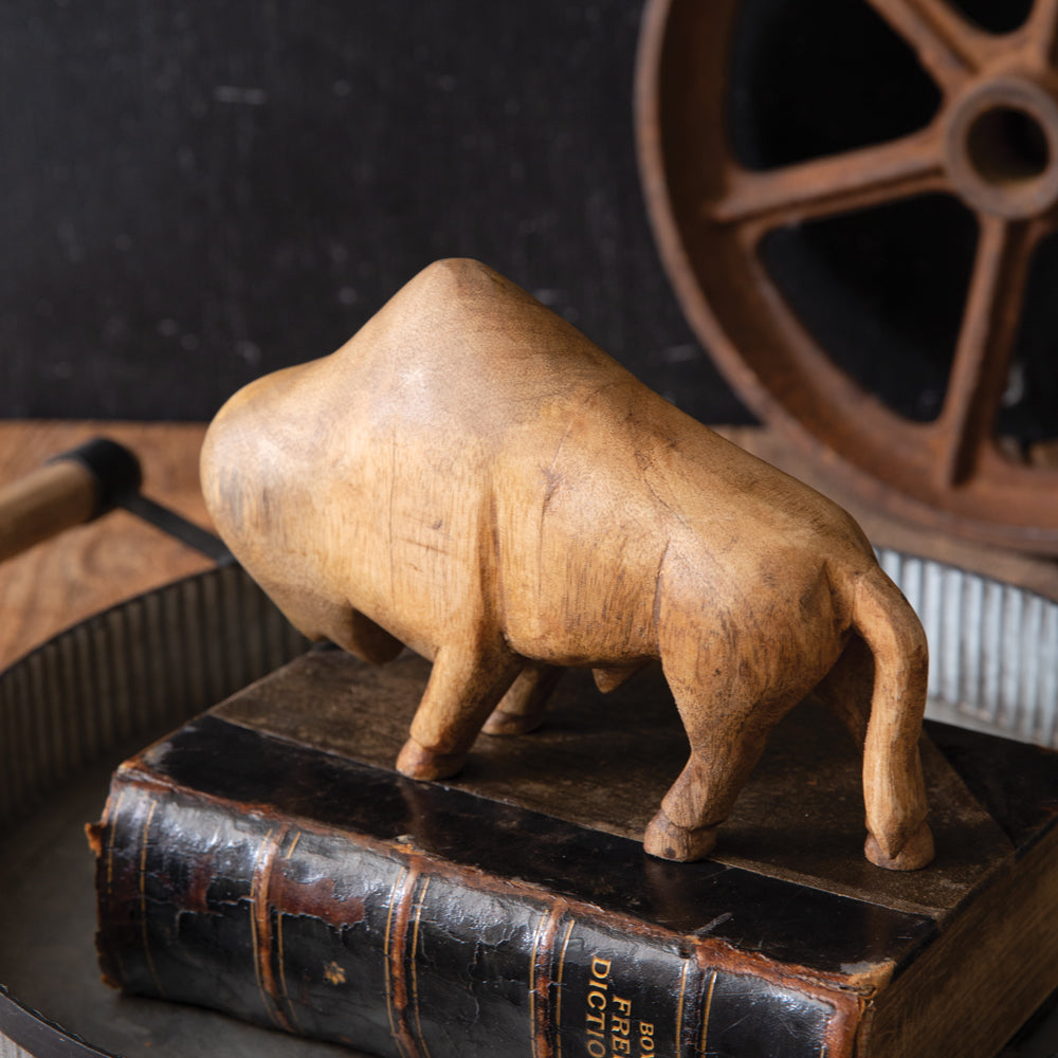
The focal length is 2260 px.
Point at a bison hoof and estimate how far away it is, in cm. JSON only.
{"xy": [678, 839], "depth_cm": 65.2}
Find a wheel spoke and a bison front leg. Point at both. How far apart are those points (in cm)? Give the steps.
Wheel spoke: at (984, 345), depth ≈ 103.0 cm
Bison front leg: at (455, 708), depth ≈ 67.7 cm
Offset across the image ≈ 26.7 cm
Depth offset = 103.0 - 67.7 = 35.3 cm
Total distance = √(offset across the image² + depth offset²) = √(26.7² + 35.3²) = 44.3 cm
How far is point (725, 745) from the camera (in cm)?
63.9
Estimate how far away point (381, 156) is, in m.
1.256
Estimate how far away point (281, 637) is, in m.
0.930
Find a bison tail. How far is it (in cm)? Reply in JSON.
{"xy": [894, 725], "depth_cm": 63.1}
